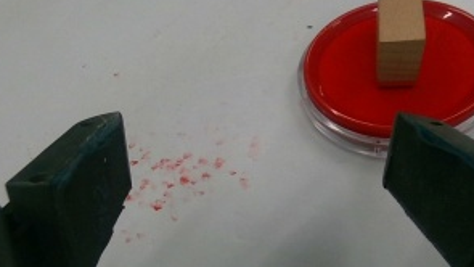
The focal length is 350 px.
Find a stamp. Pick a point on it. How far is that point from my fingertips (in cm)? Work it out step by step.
Where the fingertips would meet: pixel (254, 141), depth ≈ 10.8 cm
Stamp: pixel (400, 31), depth ≈ 12.1 cm
Ahead = object depth − fingertip depth = 12.1 − 10.8 = 1.3 cm
Right of the fingertips ≈ 5.2 cm
Down from the fingertips ≈ -3.9 cm
Distance = √(ahead² + right² + down²) = √(1.3² + 5.2² + (-3.9)²) = 6.6 cm
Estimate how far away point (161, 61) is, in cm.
21.0
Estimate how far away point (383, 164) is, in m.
0.137
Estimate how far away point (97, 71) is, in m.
0.223
